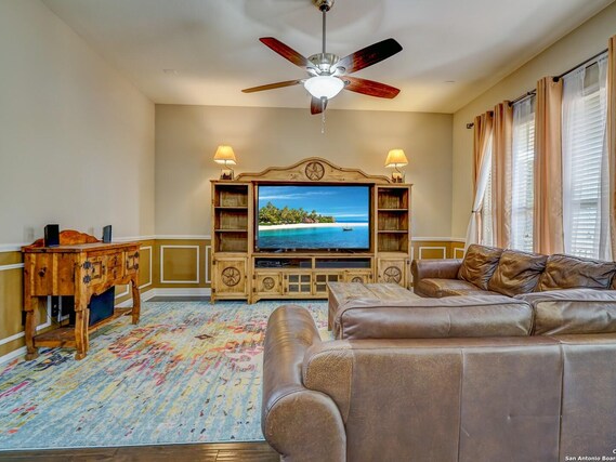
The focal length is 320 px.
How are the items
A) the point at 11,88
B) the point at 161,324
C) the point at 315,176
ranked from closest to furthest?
the point at 11,88
the point at 161,324
the point at 315,176

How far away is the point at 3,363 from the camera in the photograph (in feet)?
8.20

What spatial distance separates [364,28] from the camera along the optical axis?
3.00 metres

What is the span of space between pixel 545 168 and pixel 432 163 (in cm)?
228

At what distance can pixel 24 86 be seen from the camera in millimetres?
2615

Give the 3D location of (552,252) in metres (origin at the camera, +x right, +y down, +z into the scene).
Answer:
(2.31, 0.20, 2.99)

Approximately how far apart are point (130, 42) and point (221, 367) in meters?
3.30

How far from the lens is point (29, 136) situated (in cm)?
267

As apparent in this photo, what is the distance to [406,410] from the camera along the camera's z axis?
3.28ft

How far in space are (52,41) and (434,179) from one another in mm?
5078

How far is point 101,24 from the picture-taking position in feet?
9.82

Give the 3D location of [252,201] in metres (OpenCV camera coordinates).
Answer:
(-0.79, -0.42, 4.58)

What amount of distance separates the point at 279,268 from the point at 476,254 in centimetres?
255

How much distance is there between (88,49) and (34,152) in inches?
55.0

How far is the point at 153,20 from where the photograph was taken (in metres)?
2.90

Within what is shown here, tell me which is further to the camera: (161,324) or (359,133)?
(359,133)

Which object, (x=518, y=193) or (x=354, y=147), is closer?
(x=518, y=193)

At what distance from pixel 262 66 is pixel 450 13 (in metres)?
2.01

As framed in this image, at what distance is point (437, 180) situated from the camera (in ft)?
17.4

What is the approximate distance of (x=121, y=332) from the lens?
130 inches

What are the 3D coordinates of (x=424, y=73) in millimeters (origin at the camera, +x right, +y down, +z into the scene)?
(1419, -1916, 3855)

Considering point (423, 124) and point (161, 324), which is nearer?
point (161, 324)

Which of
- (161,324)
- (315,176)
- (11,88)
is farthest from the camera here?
(315,176)
